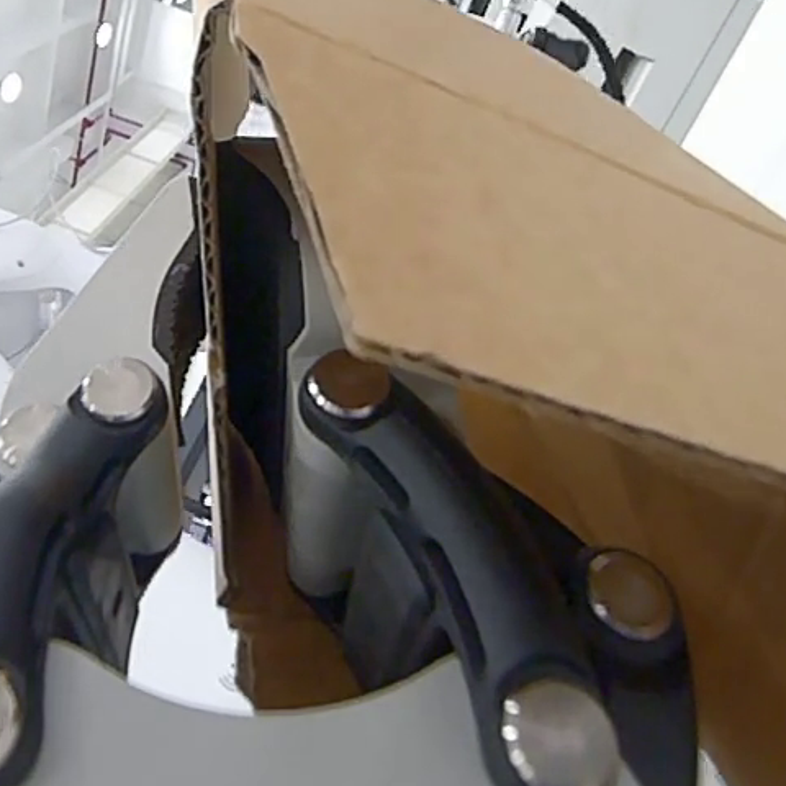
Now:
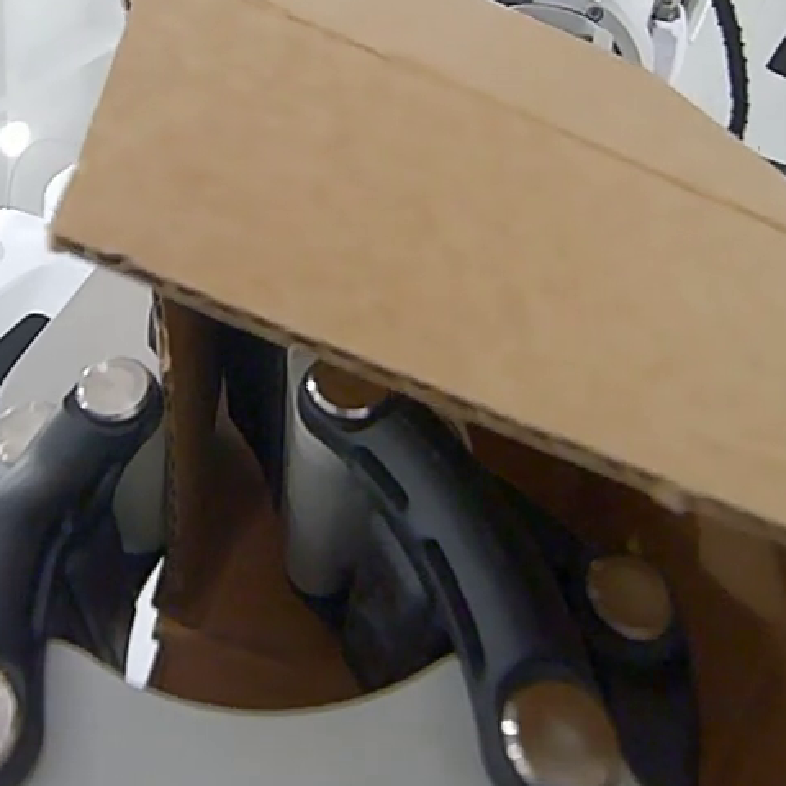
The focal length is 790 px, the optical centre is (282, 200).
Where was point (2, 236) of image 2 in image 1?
out of view
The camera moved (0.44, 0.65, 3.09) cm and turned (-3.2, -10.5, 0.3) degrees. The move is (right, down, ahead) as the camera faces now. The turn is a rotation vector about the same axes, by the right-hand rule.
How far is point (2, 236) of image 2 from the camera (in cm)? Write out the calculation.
In image 1: out of view, so can't triangulate
Estimated depth ≈ 44.8 cm
